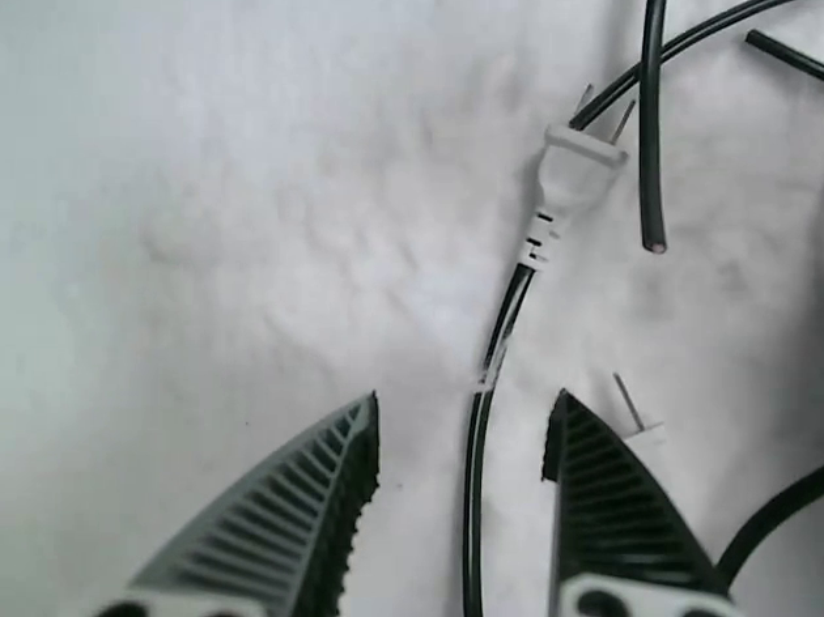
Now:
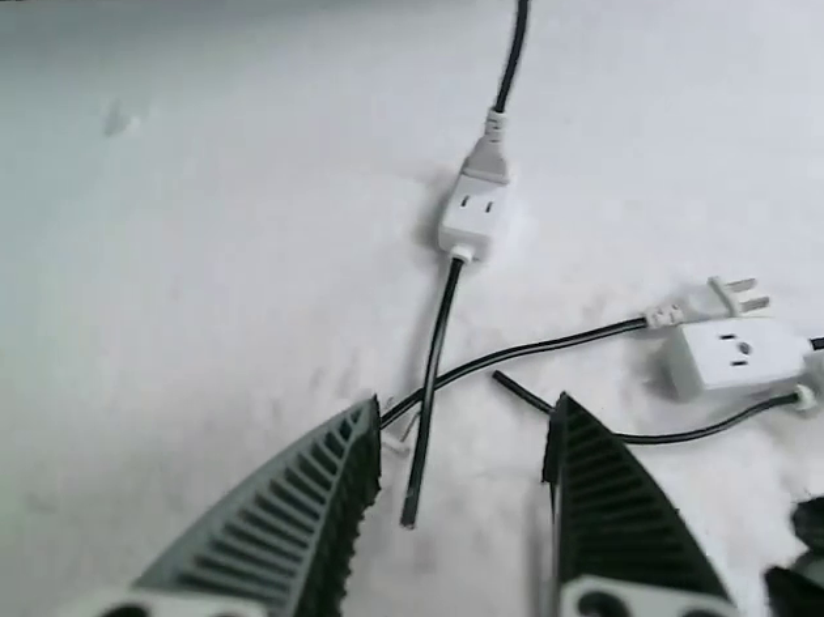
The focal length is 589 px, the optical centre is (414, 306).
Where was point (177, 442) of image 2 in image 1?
[297, 171]
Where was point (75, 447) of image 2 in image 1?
[180, 187]
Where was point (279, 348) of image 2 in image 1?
[410, 32]
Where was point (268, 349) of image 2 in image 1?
[396, 36]
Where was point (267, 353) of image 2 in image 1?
[395, 42]
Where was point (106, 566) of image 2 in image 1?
[242, 320]
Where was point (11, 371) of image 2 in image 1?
[88, 103]
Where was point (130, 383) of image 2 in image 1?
[227, 102]
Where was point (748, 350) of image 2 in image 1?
out of view
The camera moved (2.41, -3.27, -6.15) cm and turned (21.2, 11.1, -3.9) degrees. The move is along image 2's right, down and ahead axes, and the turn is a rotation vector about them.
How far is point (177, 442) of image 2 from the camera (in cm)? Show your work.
Same point in image 1: (297, 171)
Lens distortion: small
With the camera's turn undone = (297, 171) rotated by (-21.2, -11.1, 3.9) degrees = (177, 379)
Parallax in y = 379 - 442 = -63 px
Pixels from centre = 379 - 306 = 73 px
Depth = (focal length · move down - pixels from centre · move ahead) / parallax = (589 · (-3.27) - 73 · (-6.15)) / (-63) = (-1926.03 - (-448.95)) / (-63) = -1477.08 / (-63) = 23.4 cm
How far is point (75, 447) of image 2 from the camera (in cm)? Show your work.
Same point in image 1: (180, 187)
Lens distortion: small
With the camera's turn undone = (180, 187) rotated by (-21.2, -11.1, 3.9) degrees = (40, 386)
Parallax in y = 386 - 447 = -61 px
Pixels from centre = 386 - 306 = 80 px
Depth = (focal length · move down - pixels from centre · move ahead) / parallax = (589 · (-3.27) - 80 · (-6.15)) / (-61) = (-1926.03 - (-492)) / (-61) = -1434.03 / (-61) = 23.5 cm
